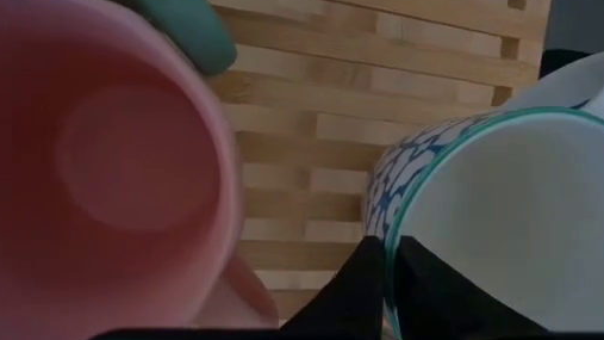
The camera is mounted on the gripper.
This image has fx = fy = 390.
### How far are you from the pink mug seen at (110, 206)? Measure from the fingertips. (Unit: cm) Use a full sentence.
The separation between the fingertips and the pink mug seen at (110, 206) measures 13 centimeters.

